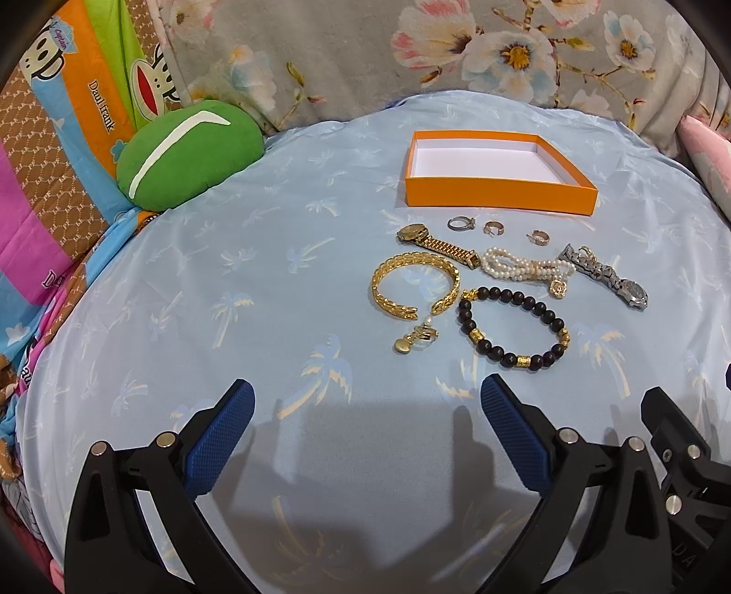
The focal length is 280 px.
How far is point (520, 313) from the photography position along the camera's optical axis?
156 mm

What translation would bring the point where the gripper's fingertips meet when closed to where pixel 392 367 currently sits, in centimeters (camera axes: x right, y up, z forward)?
(1.5, -0.4, 1.8)

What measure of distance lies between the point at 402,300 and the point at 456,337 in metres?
0.044

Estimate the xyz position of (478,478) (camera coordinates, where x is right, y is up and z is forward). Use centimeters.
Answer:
(5.0, -8.0, 9.8)

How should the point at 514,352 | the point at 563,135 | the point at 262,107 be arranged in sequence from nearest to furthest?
1. the point at 514,352
2. the point at 563,135
3. the point at 262,107

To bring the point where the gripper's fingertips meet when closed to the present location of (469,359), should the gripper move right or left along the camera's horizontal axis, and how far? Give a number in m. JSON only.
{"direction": "right", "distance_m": 0.057}

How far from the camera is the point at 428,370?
144 millimetres

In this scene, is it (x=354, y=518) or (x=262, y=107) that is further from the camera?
(x=262, y=107)

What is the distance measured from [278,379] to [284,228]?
179mm

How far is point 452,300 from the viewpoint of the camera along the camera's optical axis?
171mm

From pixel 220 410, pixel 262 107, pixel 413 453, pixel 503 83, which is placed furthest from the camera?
pixel 262 107

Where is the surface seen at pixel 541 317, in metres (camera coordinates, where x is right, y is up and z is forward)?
(0.108, -0.013, 0.149)

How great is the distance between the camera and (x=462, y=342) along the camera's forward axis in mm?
151

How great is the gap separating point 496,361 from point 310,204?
0.866ft

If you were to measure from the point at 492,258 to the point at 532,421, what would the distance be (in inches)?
5.35

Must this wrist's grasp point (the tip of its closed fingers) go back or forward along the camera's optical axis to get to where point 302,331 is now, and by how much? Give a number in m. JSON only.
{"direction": "forward", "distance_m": 0.047}

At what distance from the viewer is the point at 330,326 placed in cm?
17.7

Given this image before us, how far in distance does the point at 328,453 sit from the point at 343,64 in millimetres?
648

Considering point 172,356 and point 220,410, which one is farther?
point 172,356

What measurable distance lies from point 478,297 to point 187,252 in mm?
323

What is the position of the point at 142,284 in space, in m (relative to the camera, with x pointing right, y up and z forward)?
(-0.277, 0.015, 0.269)

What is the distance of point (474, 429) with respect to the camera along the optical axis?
116 millimetres

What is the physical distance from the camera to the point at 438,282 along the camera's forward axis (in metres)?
0.188

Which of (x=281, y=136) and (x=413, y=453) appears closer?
(x=413, y=453)

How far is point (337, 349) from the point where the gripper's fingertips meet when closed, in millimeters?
37

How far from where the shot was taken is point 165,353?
0.182 metres

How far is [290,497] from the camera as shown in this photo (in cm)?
10.5
